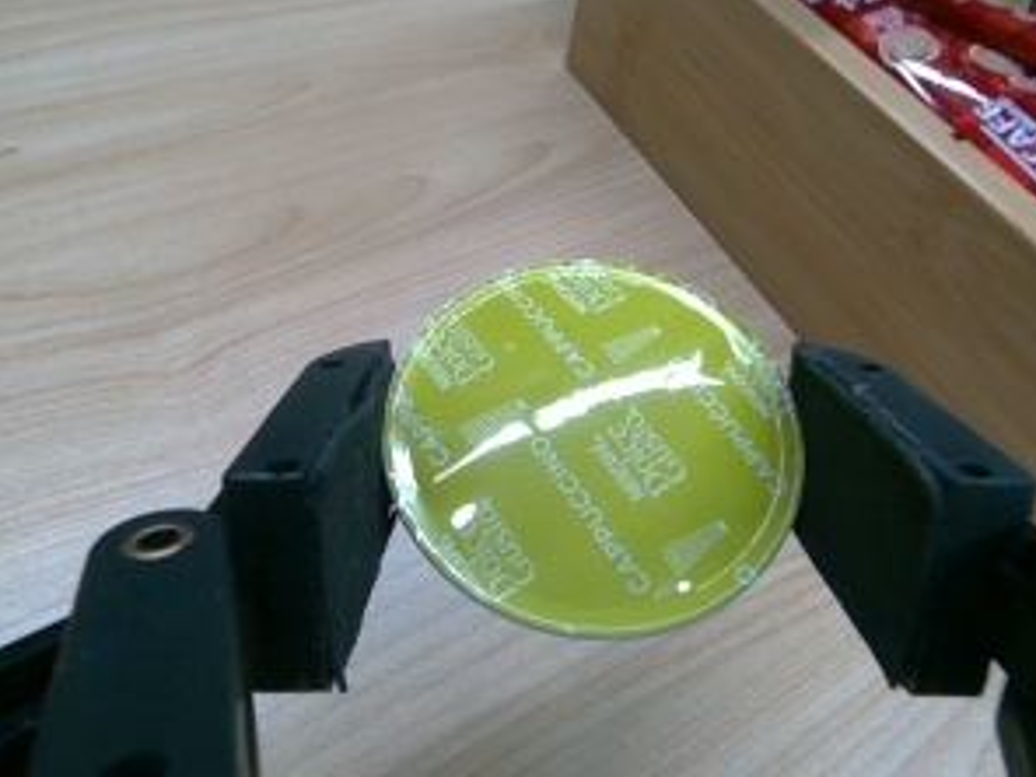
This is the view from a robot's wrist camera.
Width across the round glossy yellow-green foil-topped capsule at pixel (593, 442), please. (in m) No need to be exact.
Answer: Around 0.05m.
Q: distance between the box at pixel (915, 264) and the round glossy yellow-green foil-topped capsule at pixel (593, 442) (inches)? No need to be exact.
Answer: Around 6in.
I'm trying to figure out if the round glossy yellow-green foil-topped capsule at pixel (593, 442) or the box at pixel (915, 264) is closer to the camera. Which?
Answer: The round glossy yellow-green foil-topped capsule.
